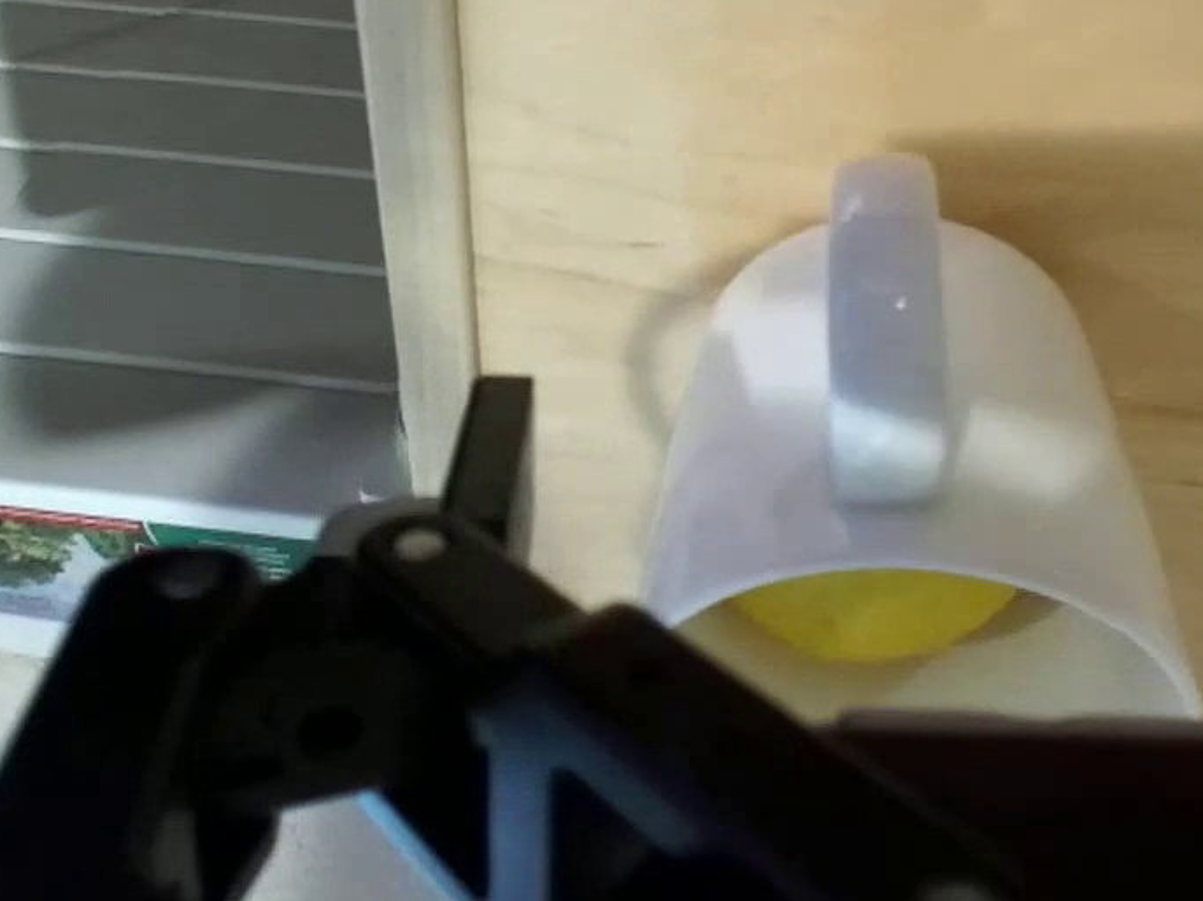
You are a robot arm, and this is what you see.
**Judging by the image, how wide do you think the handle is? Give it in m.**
Approximately 0.019 m.

